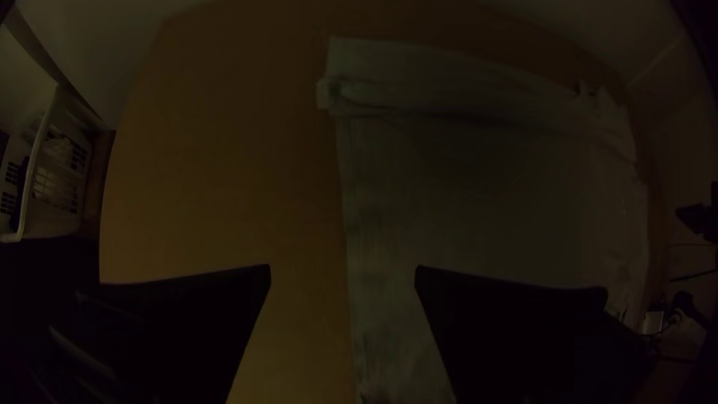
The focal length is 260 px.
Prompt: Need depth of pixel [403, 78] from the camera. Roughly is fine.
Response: 268 mm.

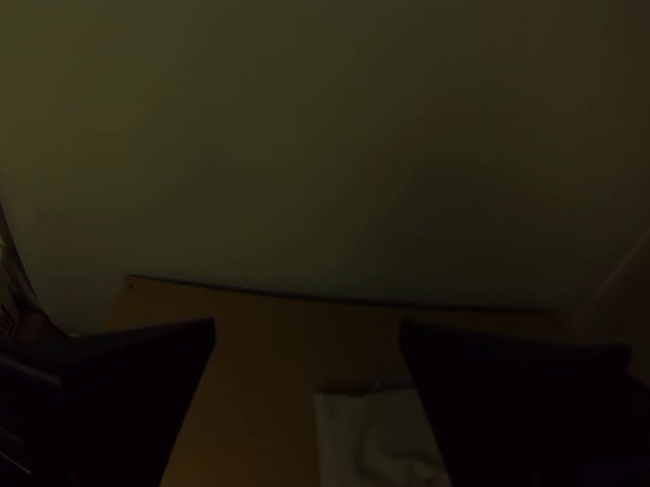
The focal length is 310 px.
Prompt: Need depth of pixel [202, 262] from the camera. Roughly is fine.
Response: 557 mm.

